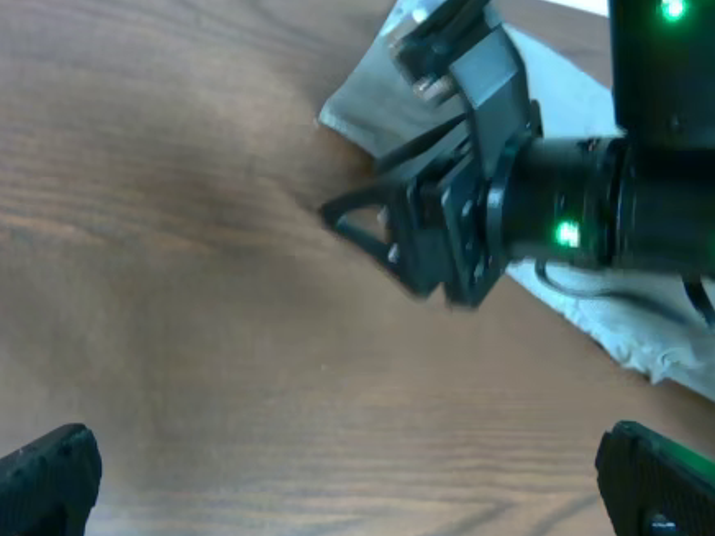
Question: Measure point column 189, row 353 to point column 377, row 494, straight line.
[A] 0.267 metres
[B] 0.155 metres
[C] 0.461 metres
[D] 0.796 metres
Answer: [B] 0.155 metres

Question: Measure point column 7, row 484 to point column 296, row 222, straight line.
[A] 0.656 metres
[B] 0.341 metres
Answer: [B] 0.341 metres

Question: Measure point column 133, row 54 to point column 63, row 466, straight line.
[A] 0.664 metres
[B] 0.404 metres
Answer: [B] 0.404 metres

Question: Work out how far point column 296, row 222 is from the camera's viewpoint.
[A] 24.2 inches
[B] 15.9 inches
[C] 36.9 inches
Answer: [B] 15.9 inches

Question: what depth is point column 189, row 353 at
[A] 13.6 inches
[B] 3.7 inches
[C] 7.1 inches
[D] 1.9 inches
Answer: [A] 13.6 inches

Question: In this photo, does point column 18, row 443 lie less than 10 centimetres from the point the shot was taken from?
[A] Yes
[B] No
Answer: [B] No

